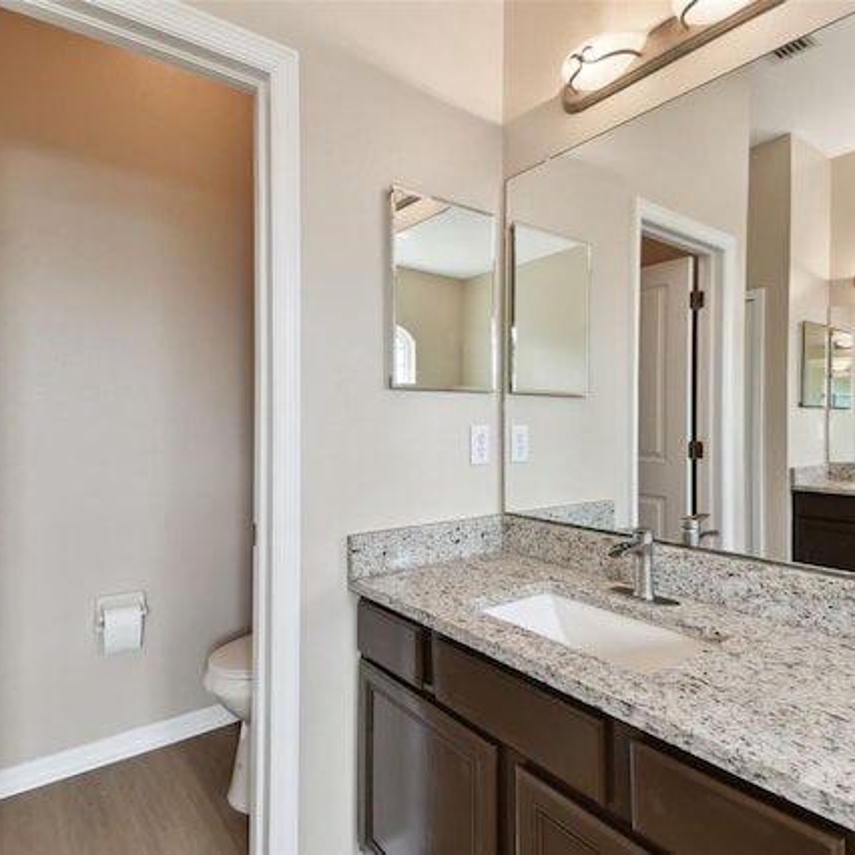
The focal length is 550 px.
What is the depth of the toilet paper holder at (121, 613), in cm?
211.5
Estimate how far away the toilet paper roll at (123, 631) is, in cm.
205.5
